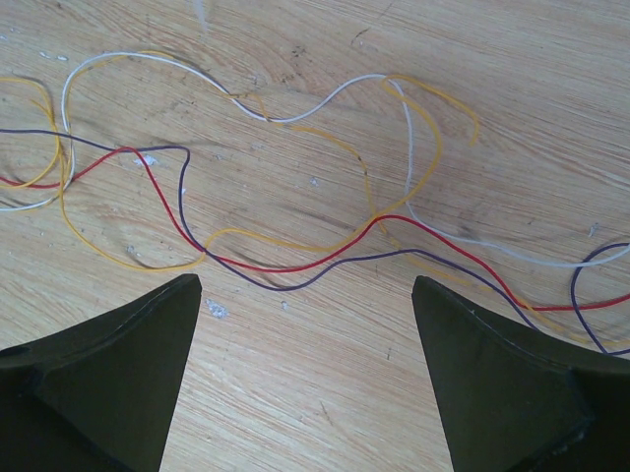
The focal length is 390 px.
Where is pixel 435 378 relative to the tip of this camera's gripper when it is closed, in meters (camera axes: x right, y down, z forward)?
(0.044, 0.028, -0.023)

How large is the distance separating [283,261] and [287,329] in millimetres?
45

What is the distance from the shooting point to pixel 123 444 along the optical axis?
9.0 centimetres

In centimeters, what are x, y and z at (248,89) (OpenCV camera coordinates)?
(-4.8, -10.2, 26.6)

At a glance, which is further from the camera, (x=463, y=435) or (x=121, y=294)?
(x=121, y=294)

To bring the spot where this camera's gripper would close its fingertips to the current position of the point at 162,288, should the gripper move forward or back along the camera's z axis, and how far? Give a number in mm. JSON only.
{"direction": "back", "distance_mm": 28}

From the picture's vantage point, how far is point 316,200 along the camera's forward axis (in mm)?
255

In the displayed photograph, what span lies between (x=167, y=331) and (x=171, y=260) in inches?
6.31

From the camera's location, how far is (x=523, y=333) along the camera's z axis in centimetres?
9.0

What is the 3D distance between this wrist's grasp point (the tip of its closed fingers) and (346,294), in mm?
105

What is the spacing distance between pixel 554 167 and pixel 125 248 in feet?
0.945

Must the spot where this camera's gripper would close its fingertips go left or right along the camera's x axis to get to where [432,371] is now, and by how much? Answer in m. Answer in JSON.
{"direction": "right", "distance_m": 0.044}

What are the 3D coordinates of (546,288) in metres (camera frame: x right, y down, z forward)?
(0.140, 0.031, 0.234)

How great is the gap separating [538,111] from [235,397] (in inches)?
10.56

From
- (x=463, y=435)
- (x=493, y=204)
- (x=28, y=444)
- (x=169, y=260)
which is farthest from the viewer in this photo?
(x=169, y=260)

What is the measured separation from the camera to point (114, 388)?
0.280 feet

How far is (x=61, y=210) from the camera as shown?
27.7cm

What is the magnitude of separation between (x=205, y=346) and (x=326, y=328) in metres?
0.083

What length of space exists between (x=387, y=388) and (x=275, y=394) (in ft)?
0.238

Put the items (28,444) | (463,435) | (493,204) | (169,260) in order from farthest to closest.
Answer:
1. (169,260)
2. (493,204)
3. (463,435)
4. (28,444)

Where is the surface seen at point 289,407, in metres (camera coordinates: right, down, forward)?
(-0.018, 0.110, 0.249)

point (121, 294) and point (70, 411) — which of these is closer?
point (70, 411)

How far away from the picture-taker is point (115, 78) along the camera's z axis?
279mm

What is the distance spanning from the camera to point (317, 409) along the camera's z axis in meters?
0.247

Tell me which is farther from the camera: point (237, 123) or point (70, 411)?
point (237, 123)

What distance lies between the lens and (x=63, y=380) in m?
0.068

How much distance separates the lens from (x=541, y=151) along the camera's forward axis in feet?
0.785
